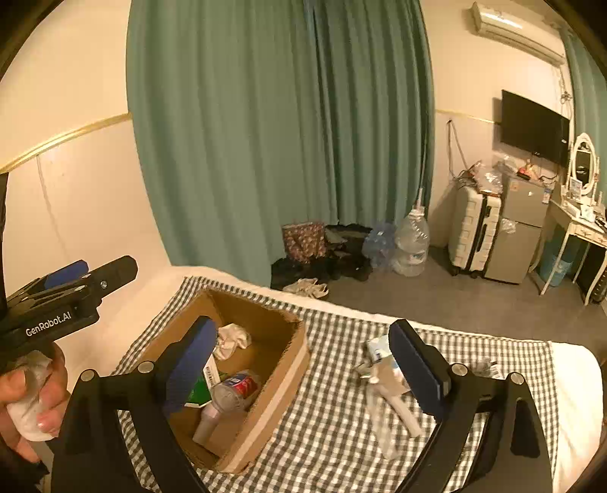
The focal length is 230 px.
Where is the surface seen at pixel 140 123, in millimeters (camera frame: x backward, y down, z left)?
(-571, -459, 571)

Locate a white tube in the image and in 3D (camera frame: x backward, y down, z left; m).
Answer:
(404, 415), at (-0.306, 0.279, -0.175)

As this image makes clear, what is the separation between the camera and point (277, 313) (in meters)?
0.36

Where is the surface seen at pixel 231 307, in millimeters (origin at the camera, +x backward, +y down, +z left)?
(-429, 103, 140)

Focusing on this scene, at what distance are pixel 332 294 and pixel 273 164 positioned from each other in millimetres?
872

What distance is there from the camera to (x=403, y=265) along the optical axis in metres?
1.49

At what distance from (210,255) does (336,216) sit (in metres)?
1.41

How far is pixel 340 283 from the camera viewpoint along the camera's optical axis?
1512 mm

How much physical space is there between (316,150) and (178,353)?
6.214ft

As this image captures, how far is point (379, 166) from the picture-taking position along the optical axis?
1.77 metres

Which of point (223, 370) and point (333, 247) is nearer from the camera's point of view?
point (223, 370)

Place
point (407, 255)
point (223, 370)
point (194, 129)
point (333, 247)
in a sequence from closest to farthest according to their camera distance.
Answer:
point (223, 370) → point (194, 129) → point (407, 255) → point (333, 247)

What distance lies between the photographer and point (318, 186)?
1.90 metres

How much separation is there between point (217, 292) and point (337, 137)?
1765mm

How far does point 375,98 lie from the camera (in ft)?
4.88

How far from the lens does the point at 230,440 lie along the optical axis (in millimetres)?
282

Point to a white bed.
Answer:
(572, 398)

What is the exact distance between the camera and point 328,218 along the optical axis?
2137mm
